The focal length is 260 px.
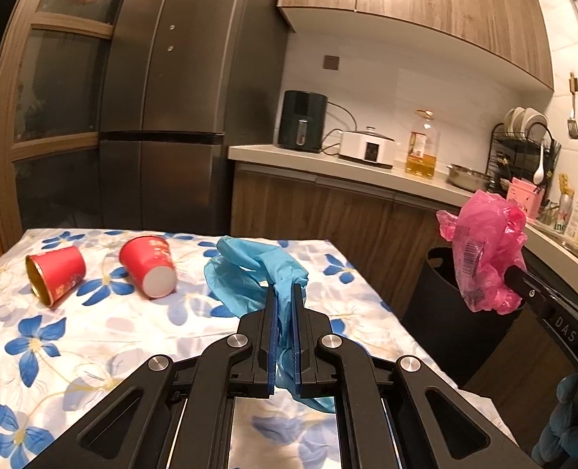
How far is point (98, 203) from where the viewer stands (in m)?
1.091

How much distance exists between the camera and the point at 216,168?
2.863 feet

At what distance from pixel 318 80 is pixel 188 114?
82.7cm

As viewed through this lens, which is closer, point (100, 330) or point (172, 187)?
point (100, 330)

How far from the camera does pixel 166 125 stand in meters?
0.810

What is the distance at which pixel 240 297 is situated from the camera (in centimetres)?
14.6

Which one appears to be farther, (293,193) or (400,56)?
(400,56)

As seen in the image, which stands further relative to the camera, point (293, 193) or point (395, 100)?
point (395, 100)

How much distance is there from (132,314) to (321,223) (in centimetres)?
76.9

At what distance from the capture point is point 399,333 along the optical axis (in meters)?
0.324

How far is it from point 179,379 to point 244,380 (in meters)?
0.022

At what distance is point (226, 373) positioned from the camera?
2.53 inches

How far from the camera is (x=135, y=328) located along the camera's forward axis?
239 millimetres

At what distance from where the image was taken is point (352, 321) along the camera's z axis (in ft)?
1.097

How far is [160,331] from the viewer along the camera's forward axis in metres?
0.246

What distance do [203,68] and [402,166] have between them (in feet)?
3.491

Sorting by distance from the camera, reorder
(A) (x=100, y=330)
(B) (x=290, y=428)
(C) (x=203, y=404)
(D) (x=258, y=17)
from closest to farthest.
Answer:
(C) (x=203, y=404) → (B) (x=290, y=428) → (A) (x=100, y=330) → (D) (x=258, y=17)

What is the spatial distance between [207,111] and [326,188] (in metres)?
0.502

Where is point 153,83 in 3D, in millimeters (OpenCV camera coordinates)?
(-530, -592, 759)

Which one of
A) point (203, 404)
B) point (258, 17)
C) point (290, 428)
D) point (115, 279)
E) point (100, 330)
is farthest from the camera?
point (258, 17)

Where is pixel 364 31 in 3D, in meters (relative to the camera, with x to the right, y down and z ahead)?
(0.400, -1.064, 0.968)

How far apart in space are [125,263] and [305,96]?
1.097m

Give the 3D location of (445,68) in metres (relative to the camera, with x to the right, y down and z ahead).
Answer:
(0.912, -0.955, 1.018)
